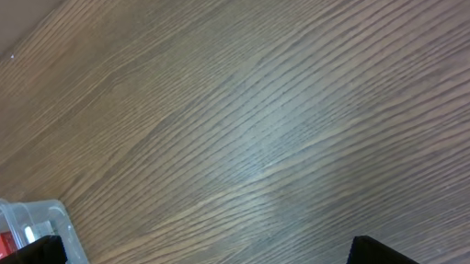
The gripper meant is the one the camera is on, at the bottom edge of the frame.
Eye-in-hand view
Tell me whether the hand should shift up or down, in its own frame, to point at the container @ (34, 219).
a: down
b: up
a
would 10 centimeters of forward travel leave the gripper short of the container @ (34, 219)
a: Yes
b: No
a
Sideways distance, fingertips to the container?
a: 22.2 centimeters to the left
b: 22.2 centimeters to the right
a
